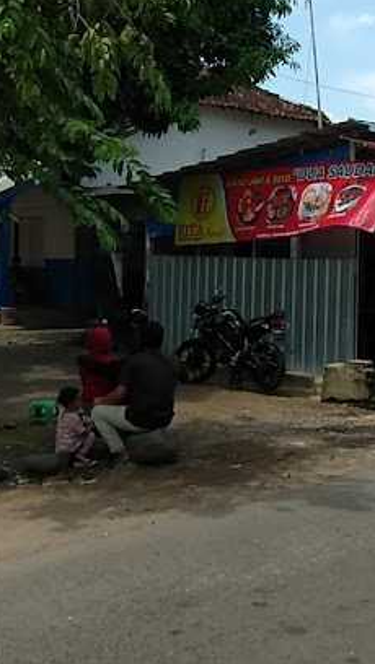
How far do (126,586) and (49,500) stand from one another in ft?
7.91

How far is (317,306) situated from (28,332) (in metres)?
8.79

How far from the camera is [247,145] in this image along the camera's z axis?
2597 centimetres

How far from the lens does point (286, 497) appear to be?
819 cm

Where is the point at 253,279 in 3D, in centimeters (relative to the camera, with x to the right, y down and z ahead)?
(96, -78, 1541)

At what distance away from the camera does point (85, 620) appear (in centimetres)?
529

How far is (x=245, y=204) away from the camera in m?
15.2

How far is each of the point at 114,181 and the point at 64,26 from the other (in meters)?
14.1

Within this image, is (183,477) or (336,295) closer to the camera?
(183,477)

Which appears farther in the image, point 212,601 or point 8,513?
point 8,513

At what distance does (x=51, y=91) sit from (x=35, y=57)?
2.84 ft

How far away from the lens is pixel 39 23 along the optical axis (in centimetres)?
808

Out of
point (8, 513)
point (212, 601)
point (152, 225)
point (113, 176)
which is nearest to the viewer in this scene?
point (212, 601)

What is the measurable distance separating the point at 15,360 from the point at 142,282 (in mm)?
4834

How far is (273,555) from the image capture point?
6437mm

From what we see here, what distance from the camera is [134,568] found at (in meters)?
6.19

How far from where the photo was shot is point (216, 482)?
28.7 feet

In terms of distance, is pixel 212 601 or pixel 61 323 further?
pixel 61 323

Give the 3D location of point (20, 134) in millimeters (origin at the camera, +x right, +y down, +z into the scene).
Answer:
(-1450, -1724, 9180)

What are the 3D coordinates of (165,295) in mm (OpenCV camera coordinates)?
(-349, -600, 17068)

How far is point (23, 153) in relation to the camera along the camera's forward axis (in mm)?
9592

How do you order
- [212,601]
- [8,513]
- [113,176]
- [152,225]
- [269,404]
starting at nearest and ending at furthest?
1. [212,601]
2. [8,513]
3. [269,404]
4. [152,225]
5. [113,176]

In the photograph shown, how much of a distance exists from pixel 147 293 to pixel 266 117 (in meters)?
10.3
